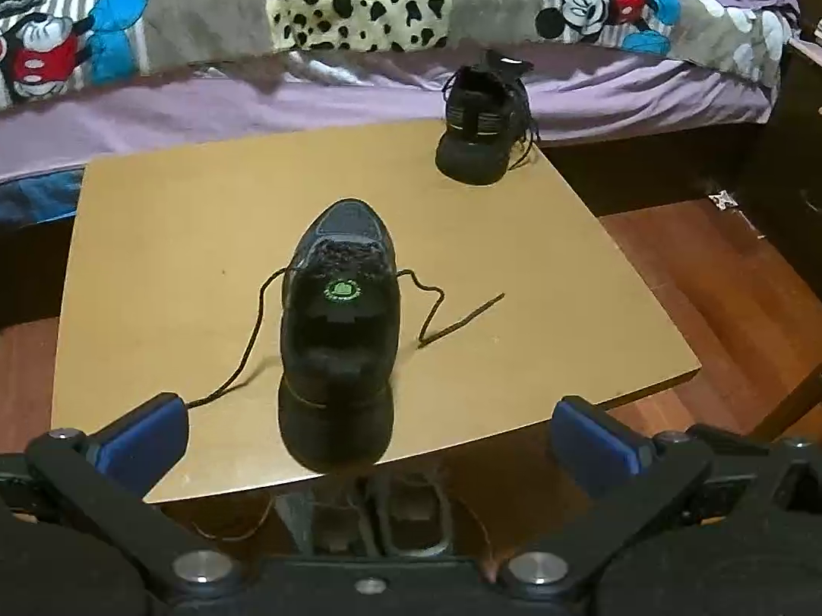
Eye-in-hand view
What's the z-distance of the bed at x=354, y=1 from the camera? In millimetres, please. Just the number. Write "absent" for anything that's not in the picture. 767
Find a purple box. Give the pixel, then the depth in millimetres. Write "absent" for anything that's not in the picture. absent
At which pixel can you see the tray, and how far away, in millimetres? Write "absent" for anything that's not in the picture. absent
Find the wooden table and give the pixel. Write "absent" for anything that's not in the picture. x=520, y=266
Edge to edge, how wide is the black shoe at x=339, y=328? In millimetres, please. Just the number. Write "absent" for anything that's not in the picture. 93
